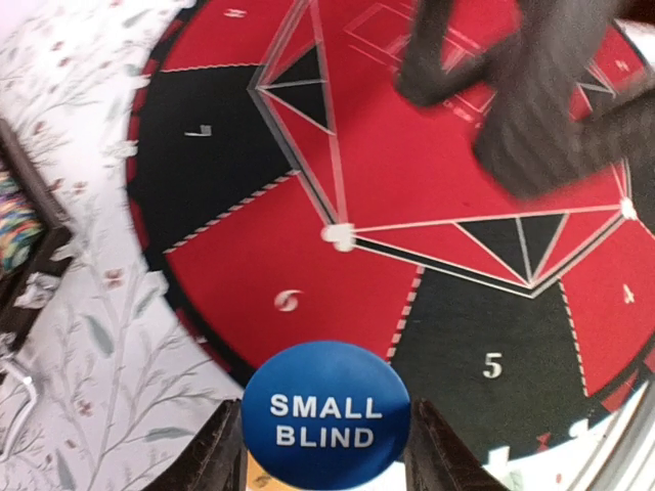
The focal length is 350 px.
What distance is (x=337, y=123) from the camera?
0.20m

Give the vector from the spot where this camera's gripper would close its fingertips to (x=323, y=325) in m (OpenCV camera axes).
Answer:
(-0.001, -0.009, 0.080)

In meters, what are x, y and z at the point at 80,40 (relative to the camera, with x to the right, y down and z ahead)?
(-0.238, -0.195, 0.243)

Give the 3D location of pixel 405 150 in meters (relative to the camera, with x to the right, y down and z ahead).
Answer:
(0.048, -0.053, 0.196)

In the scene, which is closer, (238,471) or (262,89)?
(238,471)

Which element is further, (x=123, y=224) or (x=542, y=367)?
(x=123, y=224)

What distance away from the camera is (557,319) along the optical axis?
0.552 feet

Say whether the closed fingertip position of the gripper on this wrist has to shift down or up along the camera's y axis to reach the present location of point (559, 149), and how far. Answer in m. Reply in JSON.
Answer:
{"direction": "up", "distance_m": 0.066}

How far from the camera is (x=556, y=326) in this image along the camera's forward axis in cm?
16.7

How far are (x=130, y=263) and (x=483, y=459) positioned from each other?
23.3cm

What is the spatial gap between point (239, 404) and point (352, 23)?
0.25 metres

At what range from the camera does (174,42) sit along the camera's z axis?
228mm

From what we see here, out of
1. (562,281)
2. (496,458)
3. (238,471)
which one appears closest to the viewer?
(238,471)

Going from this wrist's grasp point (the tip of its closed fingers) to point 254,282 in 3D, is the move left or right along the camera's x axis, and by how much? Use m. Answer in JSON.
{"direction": "left", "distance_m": 0.037}

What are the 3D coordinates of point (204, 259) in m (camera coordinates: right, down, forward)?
(-0.066, 0.010, 0.185)

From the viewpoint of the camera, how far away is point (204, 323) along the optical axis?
17.6 centimetres

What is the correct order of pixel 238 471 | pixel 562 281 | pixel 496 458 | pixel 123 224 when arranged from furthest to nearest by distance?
pixel 123 224 → pixel 562 281 → pixel 496 458 → pixel 238 471

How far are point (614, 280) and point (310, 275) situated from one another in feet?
0.64

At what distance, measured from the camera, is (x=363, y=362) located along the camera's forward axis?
0.300ft

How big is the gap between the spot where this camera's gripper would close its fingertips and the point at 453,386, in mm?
100

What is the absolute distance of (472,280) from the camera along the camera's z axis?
17.6 centimetres

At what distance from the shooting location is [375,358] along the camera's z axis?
0.09 m

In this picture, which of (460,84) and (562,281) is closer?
(460,84)

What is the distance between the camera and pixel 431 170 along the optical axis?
0.630 ft

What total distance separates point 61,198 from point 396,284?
9.17 inches

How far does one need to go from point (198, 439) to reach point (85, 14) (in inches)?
16.01
